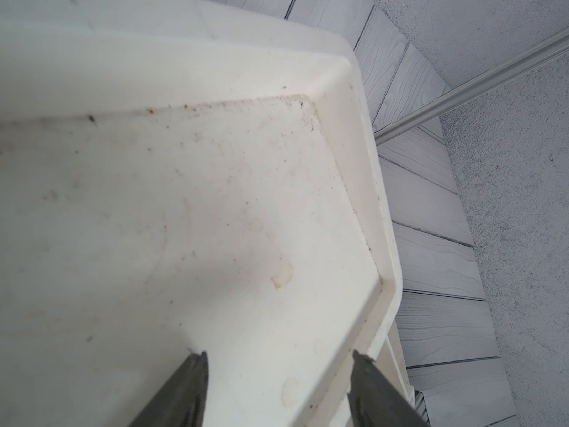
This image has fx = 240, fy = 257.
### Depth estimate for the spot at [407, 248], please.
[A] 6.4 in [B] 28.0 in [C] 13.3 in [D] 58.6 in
B

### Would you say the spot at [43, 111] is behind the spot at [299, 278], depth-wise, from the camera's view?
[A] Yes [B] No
B

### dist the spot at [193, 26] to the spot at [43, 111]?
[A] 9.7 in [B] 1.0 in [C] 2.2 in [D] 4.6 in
C

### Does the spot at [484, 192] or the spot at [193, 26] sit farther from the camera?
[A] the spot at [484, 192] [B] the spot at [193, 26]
A

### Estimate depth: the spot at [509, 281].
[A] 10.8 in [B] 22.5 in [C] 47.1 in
B

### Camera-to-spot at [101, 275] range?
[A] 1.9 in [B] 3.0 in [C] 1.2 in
B

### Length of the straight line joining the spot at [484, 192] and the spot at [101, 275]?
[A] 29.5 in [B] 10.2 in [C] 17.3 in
A

